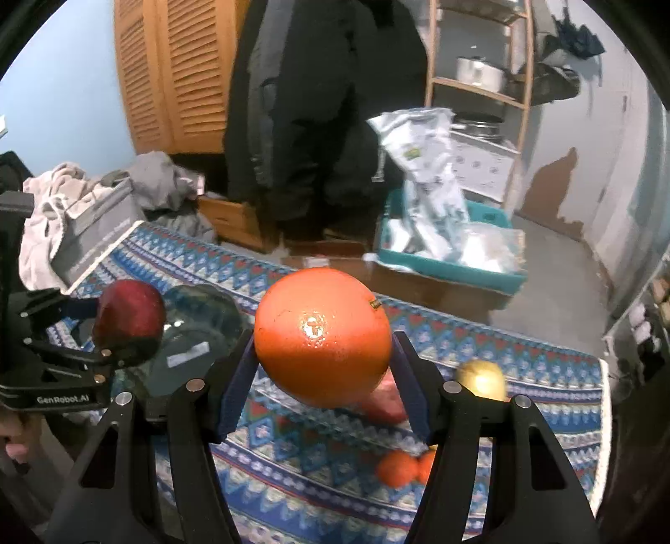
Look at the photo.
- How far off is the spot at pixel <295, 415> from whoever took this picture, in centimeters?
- around 27.1 cm
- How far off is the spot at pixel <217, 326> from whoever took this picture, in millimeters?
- around 361 mm
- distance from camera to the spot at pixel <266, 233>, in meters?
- around 0.961 m
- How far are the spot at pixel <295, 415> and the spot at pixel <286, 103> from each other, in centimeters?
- around 56.6 cm
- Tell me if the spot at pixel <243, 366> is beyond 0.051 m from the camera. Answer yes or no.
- yes
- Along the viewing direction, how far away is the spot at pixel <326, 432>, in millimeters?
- around 262 mm
